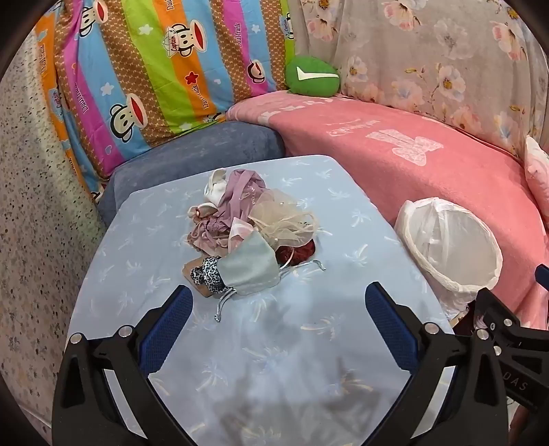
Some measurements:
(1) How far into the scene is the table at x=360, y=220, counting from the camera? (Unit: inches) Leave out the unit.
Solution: 15.1
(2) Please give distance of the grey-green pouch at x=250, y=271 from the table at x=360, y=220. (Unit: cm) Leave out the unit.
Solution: 23.6
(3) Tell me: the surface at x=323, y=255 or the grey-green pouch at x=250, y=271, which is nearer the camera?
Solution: grey-green pouch at x=250, y=271
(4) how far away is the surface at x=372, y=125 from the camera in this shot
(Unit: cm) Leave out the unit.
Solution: 67.6
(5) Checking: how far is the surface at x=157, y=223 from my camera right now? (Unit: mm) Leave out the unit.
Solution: 433
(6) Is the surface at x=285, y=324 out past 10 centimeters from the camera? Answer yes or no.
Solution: Yes.
